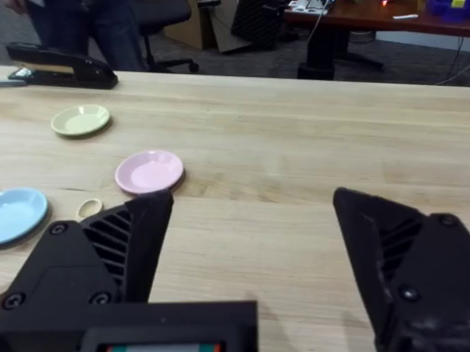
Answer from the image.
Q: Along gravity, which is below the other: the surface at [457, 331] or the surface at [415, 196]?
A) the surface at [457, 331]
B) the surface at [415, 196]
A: B
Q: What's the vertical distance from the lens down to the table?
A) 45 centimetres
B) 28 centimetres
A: B
